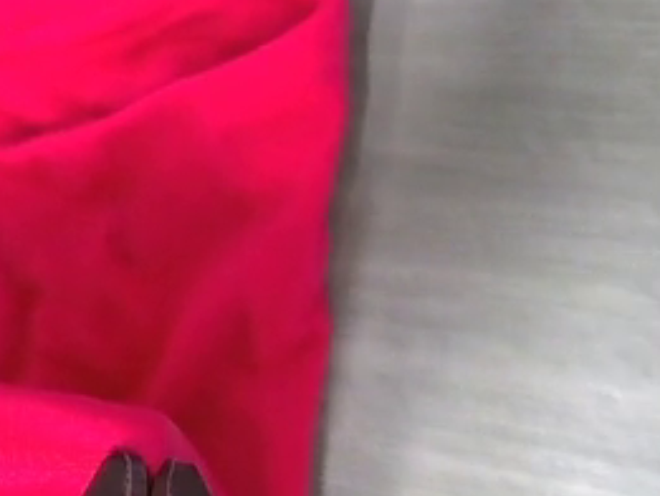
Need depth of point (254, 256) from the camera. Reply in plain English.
I'd estimate 0.216 metres.
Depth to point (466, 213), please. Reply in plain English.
The camera is 0.207 metres from point (466, 213).
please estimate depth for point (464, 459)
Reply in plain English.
The depth is 0.223 metres.
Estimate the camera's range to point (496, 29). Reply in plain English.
0.196 metres.
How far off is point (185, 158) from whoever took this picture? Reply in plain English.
Around 0.216 metres.
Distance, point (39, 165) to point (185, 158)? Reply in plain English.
0.038 metres or so.
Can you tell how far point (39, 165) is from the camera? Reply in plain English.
Approximately 0.227 metres.
